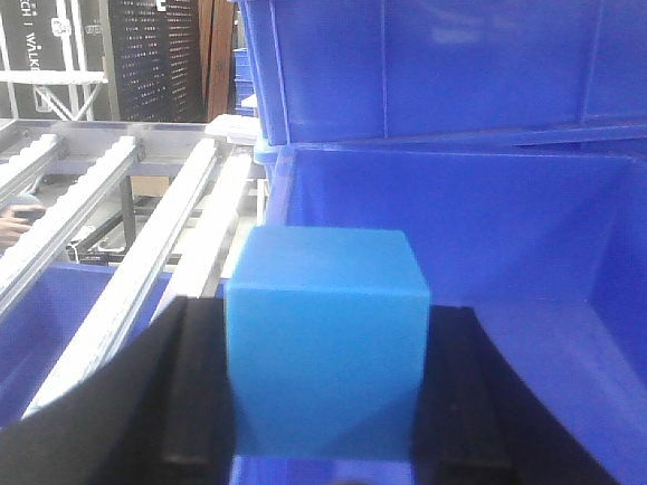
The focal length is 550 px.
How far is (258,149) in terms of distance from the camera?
57.3cm

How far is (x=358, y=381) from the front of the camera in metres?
0.102

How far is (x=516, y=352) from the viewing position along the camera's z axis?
1.780ft

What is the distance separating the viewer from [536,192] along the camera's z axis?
554mm

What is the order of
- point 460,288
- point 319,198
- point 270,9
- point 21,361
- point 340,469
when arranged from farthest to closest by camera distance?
point 21,361, point 460,288, point 319,198, point 270,9, point 340,469

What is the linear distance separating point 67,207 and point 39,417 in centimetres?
79.7

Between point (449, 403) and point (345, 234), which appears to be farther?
point (345, 234)

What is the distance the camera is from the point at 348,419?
0.105m

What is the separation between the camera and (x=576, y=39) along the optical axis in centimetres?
51.2

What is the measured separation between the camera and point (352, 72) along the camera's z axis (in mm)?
536

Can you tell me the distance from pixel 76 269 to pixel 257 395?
3.202 feet

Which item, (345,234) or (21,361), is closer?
(345,234)

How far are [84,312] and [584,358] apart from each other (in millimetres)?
837

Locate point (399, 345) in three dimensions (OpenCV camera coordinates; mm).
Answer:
(13, 18, 98)

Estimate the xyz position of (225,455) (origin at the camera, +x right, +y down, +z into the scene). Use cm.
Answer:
(-1.6, 3.5, 9.4)

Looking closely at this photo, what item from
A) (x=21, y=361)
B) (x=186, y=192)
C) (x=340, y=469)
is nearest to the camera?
(x=340, y=469)

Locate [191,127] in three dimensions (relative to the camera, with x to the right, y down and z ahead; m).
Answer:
(-0.245, -0.213, 1.014)

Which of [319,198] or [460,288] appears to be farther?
[460,288]

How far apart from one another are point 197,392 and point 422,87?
498 mm

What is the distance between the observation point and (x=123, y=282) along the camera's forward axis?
638mm

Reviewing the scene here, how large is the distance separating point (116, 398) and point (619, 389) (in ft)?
1.722

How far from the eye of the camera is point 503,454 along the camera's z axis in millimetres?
77

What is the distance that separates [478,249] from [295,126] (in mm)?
230
